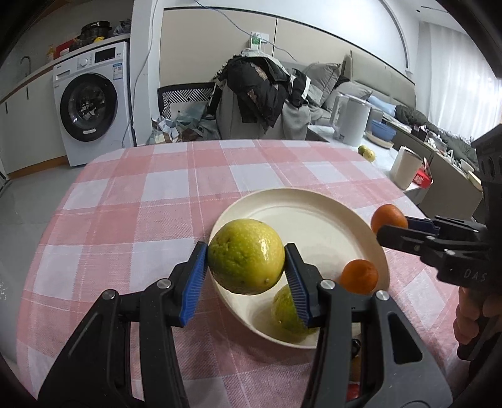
Prompt: If the image were mirrored left-to-right, which side would the green fruit at (246, 251) be on relative to the white kettle at (351, 111), right or left?
Response: Right

Prompt: If the items were listed from top to bottom as they appear in the image, would the green fruit at (246, 251) come before the white kettle at (351, 111)?
Response: No

Prompt: Suppose the left side of the image were blacked out. Would the part of the cream plate at (330, 235) be hidden?
Response: No

Prompt: If this photo were flipped vertically, which side of the white kettle at (351, 111) would the green fruit at (246, 251) appear on, left or right?
Response: Left

